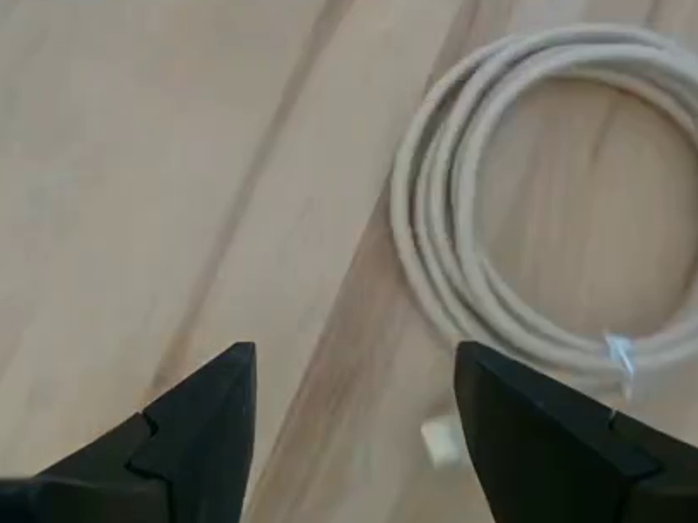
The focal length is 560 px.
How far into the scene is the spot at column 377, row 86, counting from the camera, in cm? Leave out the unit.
21.1
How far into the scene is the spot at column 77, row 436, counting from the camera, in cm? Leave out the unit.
17.9
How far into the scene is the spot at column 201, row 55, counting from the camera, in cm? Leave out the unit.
20.0
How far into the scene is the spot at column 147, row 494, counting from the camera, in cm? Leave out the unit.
5.3
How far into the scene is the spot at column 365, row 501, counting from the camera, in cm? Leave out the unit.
19.6
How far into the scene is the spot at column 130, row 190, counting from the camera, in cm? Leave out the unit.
19.1
